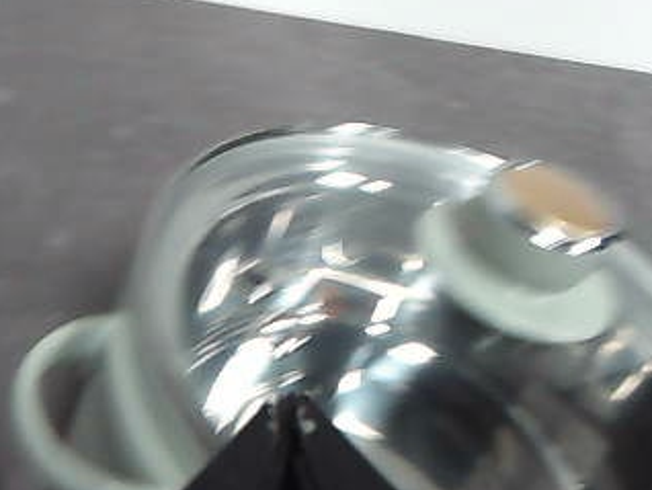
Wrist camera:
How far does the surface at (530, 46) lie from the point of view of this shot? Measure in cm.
98.0 centimeters

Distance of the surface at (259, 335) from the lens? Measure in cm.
40.1 centimeters

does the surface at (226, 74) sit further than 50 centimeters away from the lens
Yep

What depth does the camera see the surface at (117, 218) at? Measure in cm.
53.2 centimeters

